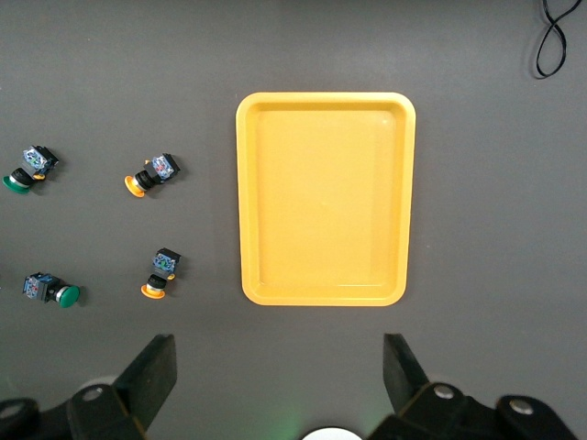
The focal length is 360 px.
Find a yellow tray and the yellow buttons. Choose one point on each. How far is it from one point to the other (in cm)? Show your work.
Yellow tray: at (325, 197), depth ≈ 57.2 cm
Yellow buttons: at (152, 174), depth ≈ 55.1 cm
Difference across the image ≈ 27.2 cm
Depth difference = 57.2 - 55.1 = 2.1 cm
Distance = sqrt(difference across the image^2 + depth difference^2) = sqrt(27.2^2 + 2.1^2) = 27.3 cm
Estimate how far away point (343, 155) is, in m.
0.559
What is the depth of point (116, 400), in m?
0.107
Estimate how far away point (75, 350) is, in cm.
64.7
